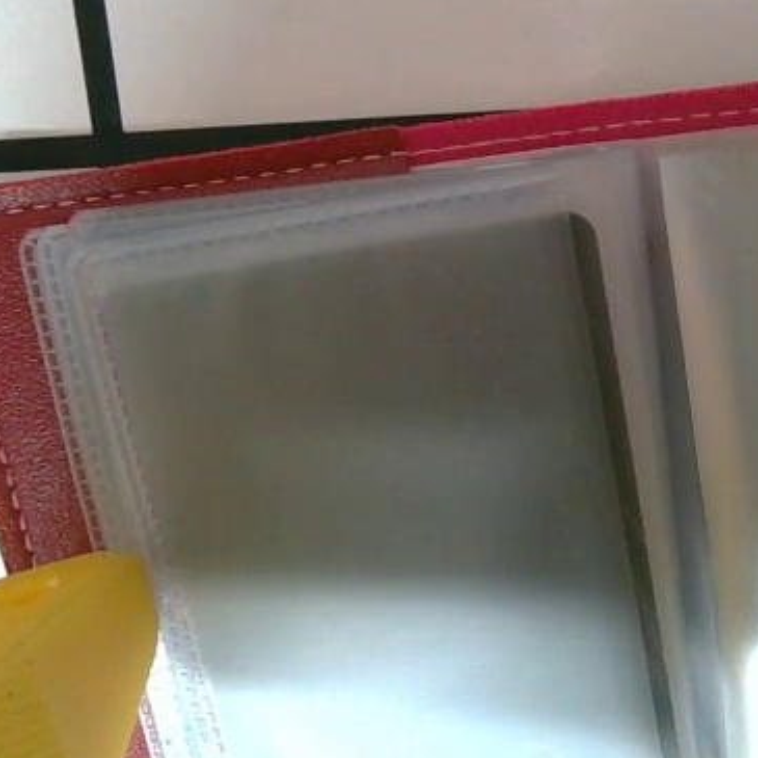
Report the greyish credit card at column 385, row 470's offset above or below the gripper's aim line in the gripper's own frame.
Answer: You need 14 millimetres up.
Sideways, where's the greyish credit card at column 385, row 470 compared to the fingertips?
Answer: Looks like 13 millimetres left.
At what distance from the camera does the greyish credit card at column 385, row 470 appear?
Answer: It's about 91 millimetres away.
